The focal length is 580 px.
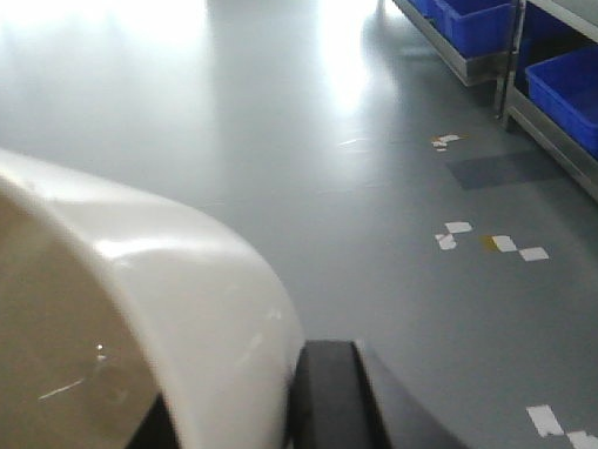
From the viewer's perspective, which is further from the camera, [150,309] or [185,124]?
[185,124]

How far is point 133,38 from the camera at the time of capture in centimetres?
335.1

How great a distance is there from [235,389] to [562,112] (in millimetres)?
1943

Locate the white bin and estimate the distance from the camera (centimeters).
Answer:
(73, 316), 16.4 centimeters

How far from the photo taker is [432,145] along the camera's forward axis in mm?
2140

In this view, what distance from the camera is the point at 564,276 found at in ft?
5.073

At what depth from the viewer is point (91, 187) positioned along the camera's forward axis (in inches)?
3.83

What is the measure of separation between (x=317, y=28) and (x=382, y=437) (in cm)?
332.8

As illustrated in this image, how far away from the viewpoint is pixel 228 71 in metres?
2.858

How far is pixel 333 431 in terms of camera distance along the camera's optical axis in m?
0.091

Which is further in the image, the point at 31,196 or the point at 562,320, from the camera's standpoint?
the point at 562,320

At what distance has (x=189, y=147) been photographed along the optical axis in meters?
2.277

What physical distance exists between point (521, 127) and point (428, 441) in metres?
2.277

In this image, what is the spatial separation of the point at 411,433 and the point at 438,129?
2.239 metres

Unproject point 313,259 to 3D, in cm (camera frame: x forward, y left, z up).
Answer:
(167.9, -3.8, -10.0)

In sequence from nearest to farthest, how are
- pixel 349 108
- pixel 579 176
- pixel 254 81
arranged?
pixel 579 176 → pixel 349 108 → pixel 254 81

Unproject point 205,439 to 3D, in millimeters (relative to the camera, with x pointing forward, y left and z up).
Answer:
(77, 12, -28)

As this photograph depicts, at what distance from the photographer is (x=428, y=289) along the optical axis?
154.2 cm
